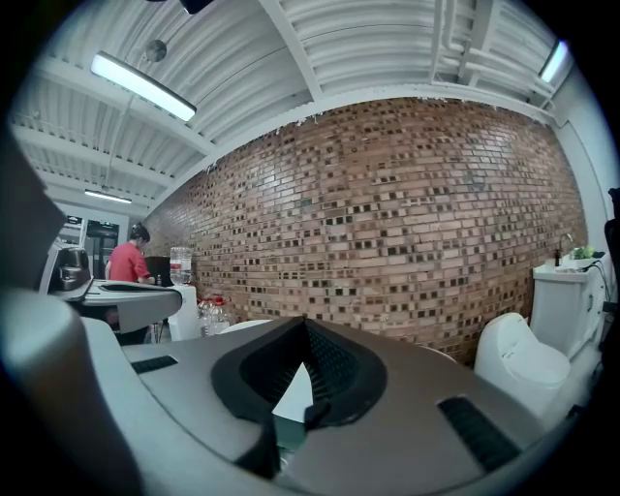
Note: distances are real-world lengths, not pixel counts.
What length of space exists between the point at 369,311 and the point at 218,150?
2572mm

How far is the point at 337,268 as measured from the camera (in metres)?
0.981

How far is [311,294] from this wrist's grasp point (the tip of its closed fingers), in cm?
98.5

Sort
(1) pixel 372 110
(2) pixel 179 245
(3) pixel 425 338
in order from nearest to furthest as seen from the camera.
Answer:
(3) pixel 425 338, (1) pixel 372 110, (2) pixel 179 245

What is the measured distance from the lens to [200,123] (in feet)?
4.717

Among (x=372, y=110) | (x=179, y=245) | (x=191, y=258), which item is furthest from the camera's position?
(x=179, y=245)

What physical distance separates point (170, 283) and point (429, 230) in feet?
10.451

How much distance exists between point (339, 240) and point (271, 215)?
0.612 metres

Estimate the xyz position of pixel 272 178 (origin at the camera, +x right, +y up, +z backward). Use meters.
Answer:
(-0.290, 0.577, -1.274)

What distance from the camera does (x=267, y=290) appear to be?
46.23 inches

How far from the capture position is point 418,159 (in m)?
0.827

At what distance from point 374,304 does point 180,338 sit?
6.414 feet

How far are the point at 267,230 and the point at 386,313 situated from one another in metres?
1.091

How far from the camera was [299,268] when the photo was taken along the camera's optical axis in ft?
3.561

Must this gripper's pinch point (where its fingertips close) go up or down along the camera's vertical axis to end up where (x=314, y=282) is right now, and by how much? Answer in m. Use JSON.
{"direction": "down", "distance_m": 0.240}

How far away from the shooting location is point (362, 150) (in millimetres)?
988

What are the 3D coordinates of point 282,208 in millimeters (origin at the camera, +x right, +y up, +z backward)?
(-182, 273, -1196)

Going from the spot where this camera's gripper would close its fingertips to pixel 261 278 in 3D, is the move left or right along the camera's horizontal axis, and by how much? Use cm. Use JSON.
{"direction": "left", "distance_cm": 36.3}

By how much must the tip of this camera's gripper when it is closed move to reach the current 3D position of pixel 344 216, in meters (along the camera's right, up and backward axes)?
(0.286, 0.229, -0.892)

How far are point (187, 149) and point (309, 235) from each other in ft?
8.536

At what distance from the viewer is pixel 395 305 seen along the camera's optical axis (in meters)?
0.813

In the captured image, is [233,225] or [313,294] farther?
[233,225]

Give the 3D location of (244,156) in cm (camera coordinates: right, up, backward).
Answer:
(-68.1, 97.3, -147.7)

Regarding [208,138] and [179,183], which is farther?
[179,183]

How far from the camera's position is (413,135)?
2.763 ft

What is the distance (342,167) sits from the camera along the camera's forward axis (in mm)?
1037

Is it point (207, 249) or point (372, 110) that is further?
point (207, 249)
